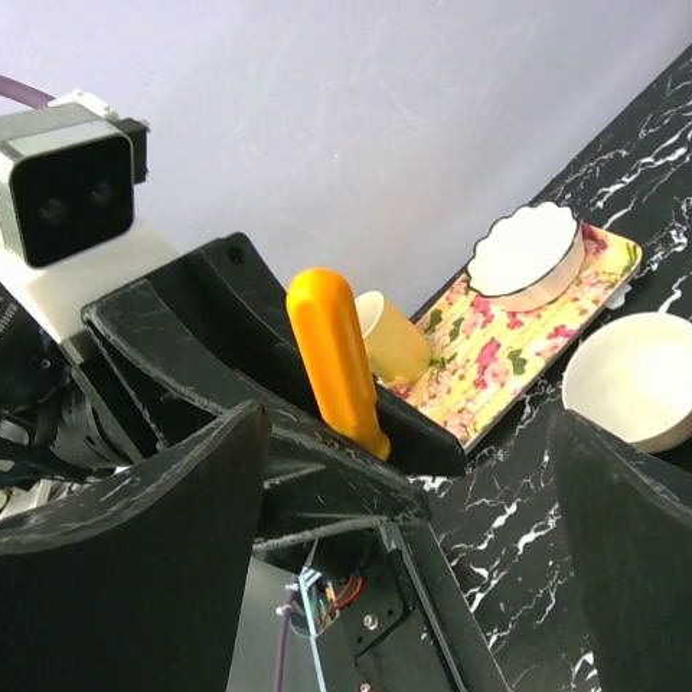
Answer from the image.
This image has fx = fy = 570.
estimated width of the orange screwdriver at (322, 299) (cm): 1.8
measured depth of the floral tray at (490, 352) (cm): 63.0
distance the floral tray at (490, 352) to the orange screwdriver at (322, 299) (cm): 50.1
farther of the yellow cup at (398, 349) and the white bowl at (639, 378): yellow cup
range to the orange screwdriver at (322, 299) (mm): 142
